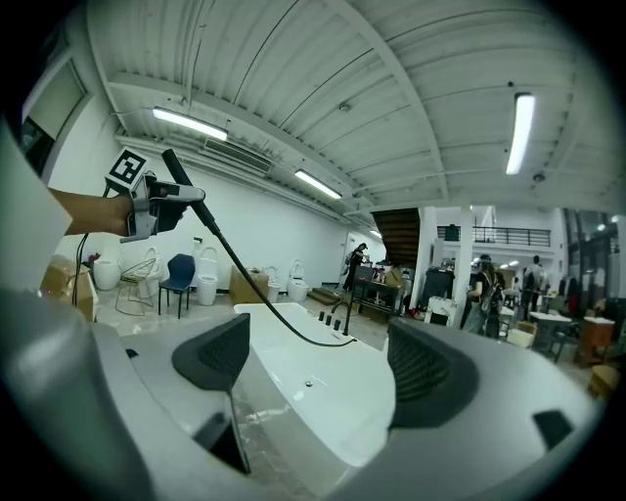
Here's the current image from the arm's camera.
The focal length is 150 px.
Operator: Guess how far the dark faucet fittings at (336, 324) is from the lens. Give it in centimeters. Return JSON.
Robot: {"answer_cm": 115.8}
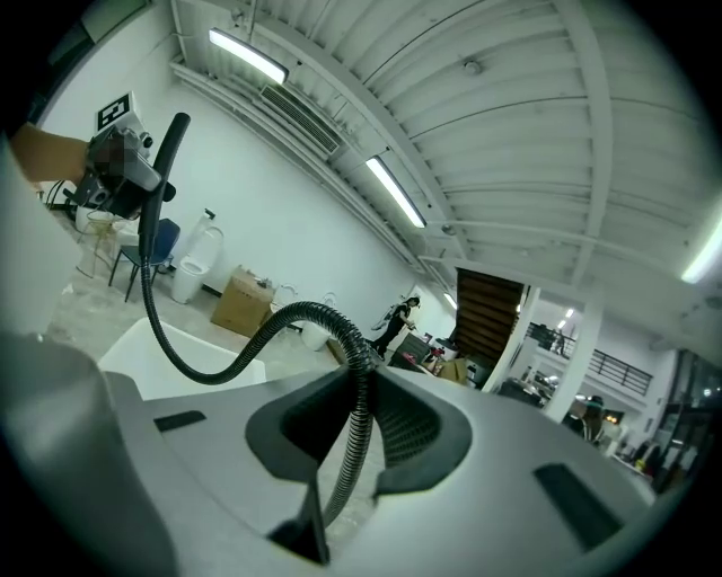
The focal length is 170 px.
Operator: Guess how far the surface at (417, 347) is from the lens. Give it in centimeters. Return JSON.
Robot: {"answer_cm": 263.6}
